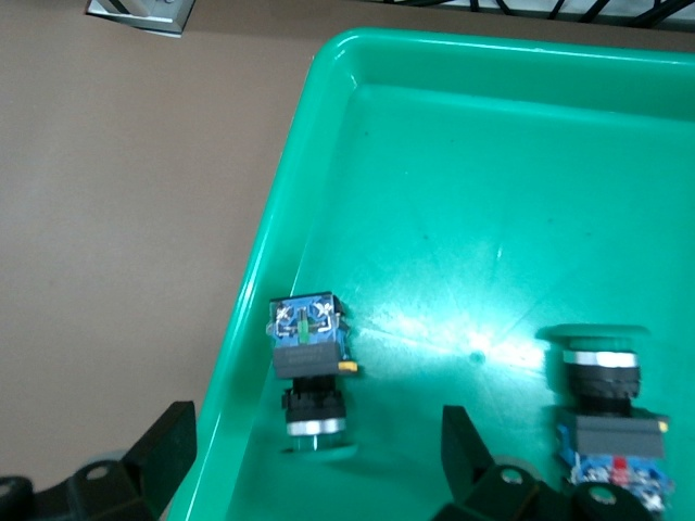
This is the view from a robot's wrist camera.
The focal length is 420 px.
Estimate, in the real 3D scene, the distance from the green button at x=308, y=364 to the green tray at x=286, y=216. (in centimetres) 8.1 centimetres
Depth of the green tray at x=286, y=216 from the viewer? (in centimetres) 23.0 centimetres
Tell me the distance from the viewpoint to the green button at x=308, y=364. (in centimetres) 19.7 centimetres
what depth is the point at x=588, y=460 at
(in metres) 0.170 metres
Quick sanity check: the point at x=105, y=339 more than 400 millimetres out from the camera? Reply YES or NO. NO
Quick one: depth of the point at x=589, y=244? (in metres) 0.216 metres
